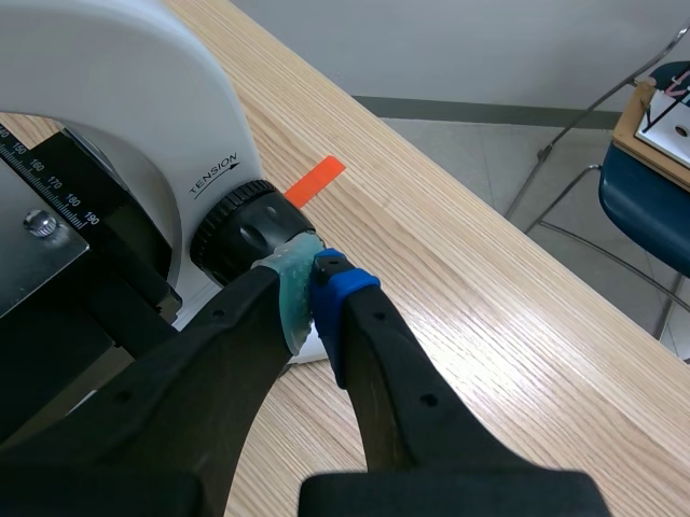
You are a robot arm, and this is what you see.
Checking: how far is the spot at pixel 502,401 from my camera right now?
a: 69.2 cm
b: 15.2 cm
c: 7.1 cm
d: 32.5 cm
d

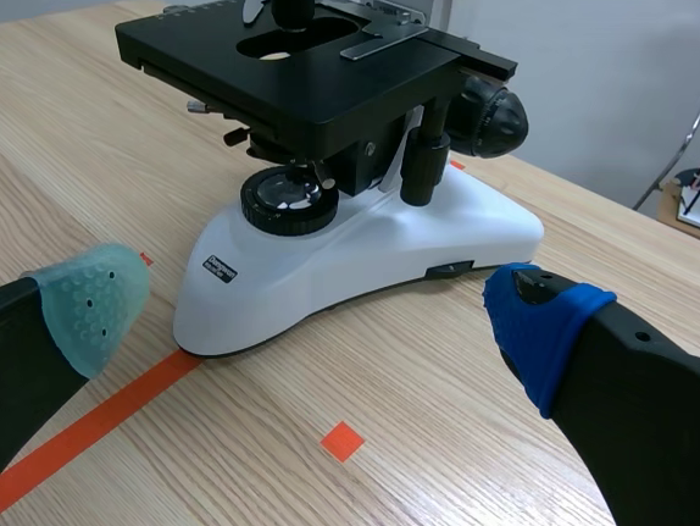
Checking: how far is the microscope at 344,212 from my camera right now?
a: 32.7 cm
b: 23.3 cm
c: 45.9 cm
d: 16.6 cm
a

